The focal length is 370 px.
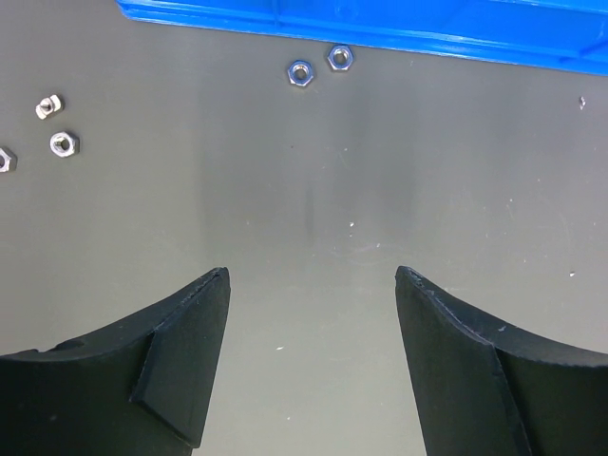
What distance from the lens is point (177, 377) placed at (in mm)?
94

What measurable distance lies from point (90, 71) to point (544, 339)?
0.802 ft

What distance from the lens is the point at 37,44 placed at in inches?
8.05

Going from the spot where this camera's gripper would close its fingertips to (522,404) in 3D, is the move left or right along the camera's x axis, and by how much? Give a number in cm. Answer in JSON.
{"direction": "right", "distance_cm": 3.3}

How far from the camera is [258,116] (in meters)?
0.215

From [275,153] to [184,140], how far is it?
5.3 cm

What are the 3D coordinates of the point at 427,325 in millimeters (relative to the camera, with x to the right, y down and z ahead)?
(34, 28, 108)

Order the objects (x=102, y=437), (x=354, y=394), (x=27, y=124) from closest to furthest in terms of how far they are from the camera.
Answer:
(x=102, y=437)
(x=27, y=124)
(x=354, y=394)

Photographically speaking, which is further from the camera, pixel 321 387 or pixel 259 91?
pixel 321 387

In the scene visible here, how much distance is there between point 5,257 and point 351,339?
8.68 inches

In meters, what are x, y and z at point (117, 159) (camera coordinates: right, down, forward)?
(-0.113, -0.041, 0.217)

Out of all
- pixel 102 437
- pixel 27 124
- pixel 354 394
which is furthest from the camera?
pixel 354 394

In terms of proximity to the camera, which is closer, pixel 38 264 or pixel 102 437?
pixel 102 437

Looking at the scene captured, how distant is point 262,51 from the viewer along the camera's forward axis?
20.9 centimetres

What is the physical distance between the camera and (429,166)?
223 mm

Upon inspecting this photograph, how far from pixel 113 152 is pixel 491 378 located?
22.1 cm

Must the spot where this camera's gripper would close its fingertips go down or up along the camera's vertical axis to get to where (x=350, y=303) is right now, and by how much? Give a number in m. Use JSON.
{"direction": "down", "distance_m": 0.029}

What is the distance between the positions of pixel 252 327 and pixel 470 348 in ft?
0.586

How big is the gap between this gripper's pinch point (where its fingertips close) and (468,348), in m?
0.078

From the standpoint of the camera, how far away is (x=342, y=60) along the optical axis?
21.1 centimetres

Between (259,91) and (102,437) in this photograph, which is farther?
(259,91)

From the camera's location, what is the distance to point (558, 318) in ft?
0.798

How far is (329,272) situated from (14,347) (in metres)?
0.206

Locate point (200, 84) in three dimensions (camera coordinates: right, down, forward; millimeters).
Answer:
(-62, -83, 211)

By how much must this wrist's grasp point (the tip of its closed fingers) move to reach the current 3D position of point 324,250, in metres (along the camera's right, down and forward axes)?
(0.009, -0.006, 0.081)

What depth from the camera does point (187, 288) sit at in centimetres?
11.9

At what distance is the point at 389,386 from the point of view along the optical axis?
24.8 cm
